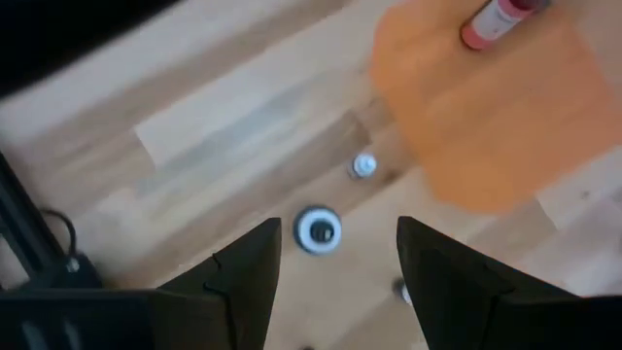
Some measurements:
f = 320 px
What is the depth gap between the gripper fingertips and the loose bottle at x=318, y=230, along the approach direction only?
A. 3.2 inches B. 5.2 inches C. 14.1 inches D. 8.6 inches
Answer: A
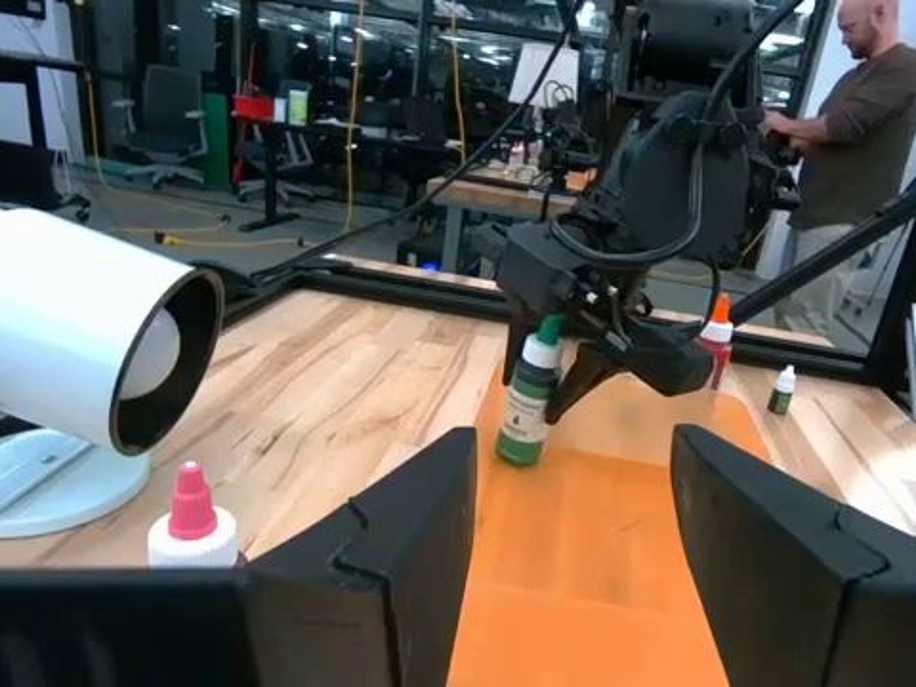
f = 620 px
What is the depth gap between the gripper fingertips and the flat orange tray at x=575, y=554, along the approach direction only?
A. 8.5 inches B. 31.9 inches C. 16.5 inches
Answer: A
